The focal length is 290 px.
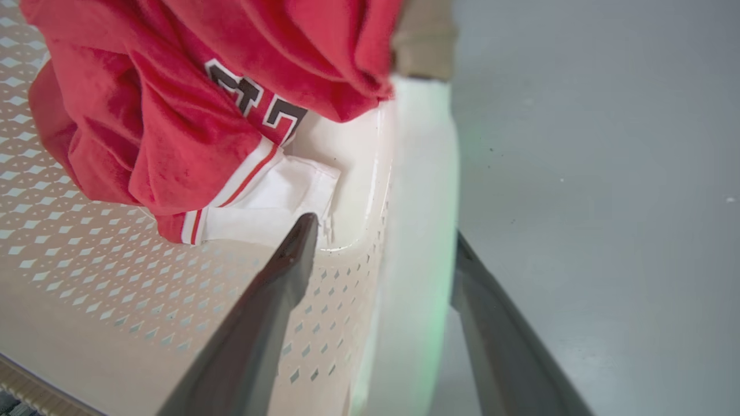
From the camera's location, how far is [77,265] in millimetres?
218

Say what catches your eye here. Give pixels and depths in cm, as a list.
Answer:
- floor [607,144]: 18.6 cm

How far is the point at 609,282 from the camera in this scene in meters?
0.22

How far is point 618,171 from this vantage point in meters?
0.19

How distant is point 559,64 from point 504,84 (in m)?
0.03

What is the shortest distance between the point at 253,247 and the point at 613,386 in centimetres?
35.8

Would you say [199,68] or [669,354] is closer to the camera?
[199,68]

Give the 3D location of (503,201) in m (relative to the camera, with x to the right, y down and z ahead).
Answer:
(0.103, -0.003, 0.214)

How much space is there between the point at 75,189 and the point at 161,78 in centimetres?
18.4

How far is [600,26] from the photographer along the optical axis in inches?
6.50

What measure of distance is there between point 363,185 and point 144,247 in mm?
202

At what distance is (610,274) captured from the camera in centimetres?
21.7

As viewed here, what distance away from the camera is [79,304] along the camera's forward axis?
0.20 m

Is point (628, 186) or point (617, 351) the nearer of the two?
point (628, 186)

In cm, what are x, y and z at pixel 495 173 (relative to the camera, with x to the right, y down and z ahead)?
(9.4, -2.4, 20.9)

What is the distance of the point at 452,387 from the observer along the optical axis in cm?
27.8

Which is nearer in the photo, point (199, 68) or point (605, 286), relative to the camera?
point (199, 68)

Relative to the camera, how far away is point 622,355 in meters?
0.24
